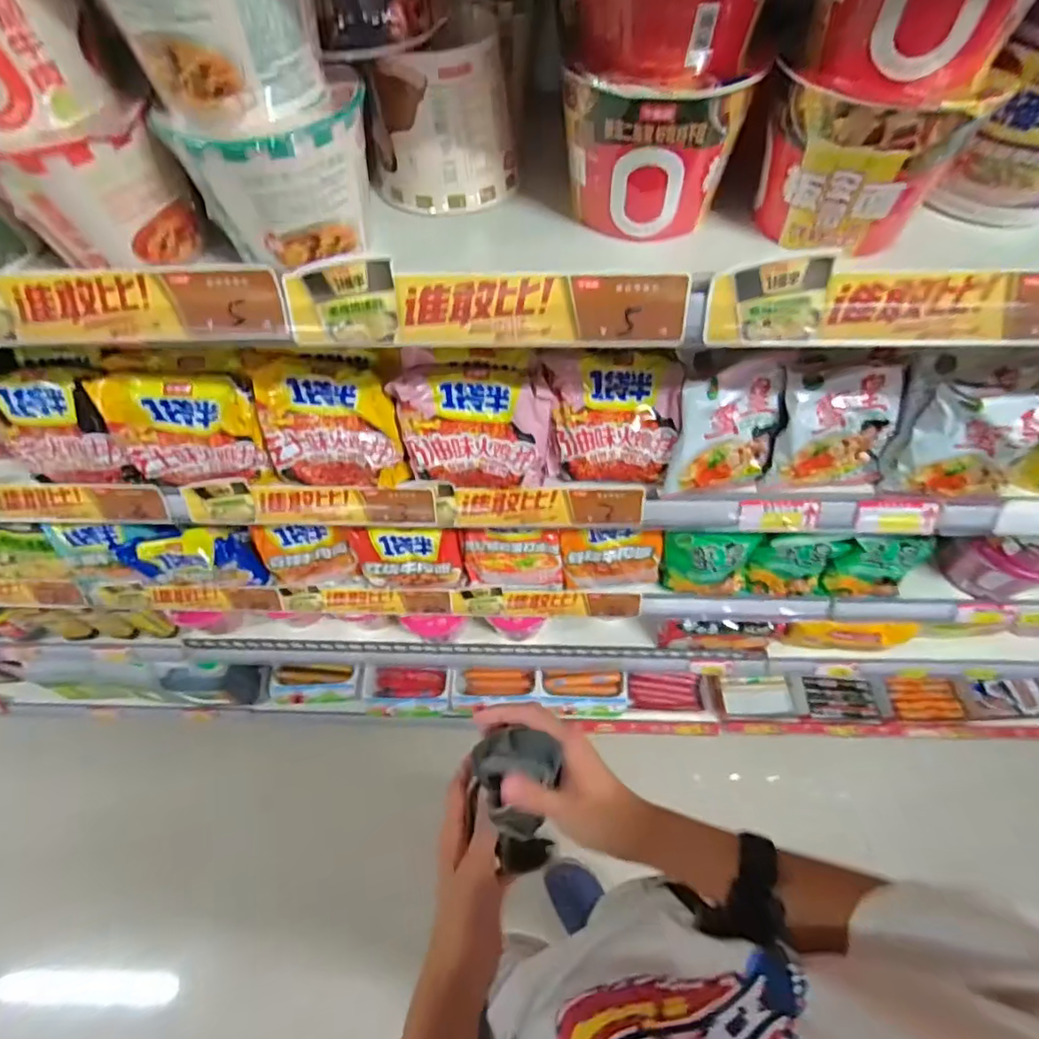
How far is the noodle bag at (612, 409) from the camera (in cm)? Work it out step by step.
Edge pixels: (543, 374), (684, 374)
True size ≈ 15.4 cm
Size in pixels = 684 − 543 = 141 px
Focal length ≈ 560 px
Depth = focal length × true size / size in pixels = 560 × 15.4 / 141 = 61.2 cm
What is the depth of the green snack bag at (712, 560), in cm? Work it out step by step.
Edge pixels: (663, 539), (762, 541)
True size ≈ 14.4 cm
Size in pixels = √((762 − 663)² + (541 − 539)²) = 99 px
Depth = focal length × true size / size in pixels = 560 × 14.4 / 99 = 81.5 cm
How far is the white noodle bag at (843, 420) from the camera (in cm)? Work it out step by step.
Edge pixels: (765, 483), (904, 360)
True size ≈ 20.4 cm
Size in pixels = √((904 − 765)² + (483 − 360)²) = 186 px
Depth = focal length × true size / size in pixels = 560 × 20.4 / 186 = 61.4 cm
